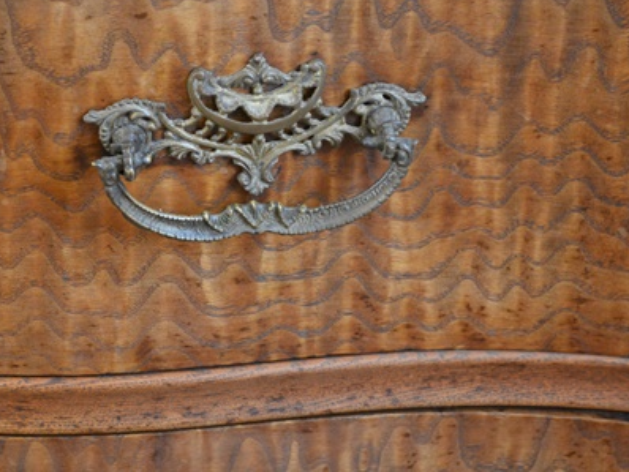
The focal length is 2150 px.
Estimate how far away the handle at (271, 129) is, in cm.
75.5
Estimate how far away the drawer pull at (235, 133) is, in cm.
75.5
